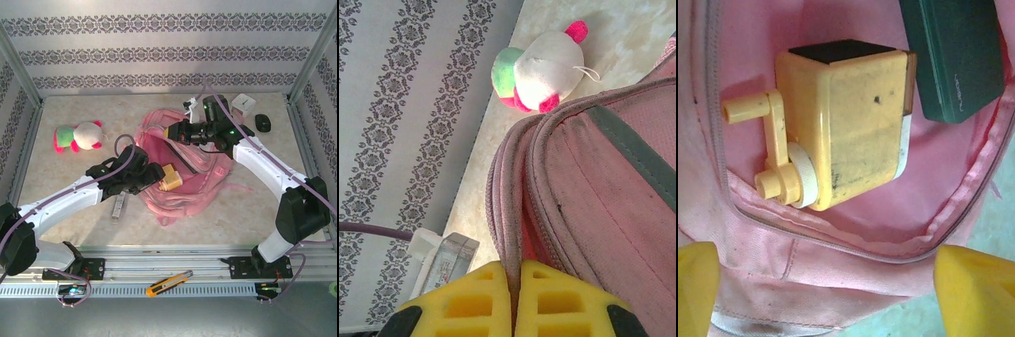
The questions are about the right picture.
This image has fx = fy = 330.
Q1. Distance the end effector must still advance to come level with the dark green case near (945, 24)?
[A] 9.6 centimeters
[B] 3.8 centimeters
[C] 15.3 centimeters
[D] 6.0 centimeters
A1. C

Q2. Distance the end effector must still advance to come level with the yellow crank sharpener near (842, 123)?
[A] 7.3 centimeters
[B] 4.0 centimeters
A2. A

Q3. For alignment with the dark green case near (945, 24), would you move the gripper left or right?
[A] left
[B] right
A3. B

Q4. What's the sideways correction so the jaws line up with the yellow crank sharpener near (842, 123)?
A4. right: 0.7 centimeters

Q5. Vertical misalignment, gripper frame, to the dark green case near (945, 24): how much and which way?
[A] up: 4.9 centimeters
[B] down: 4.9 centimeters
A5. A

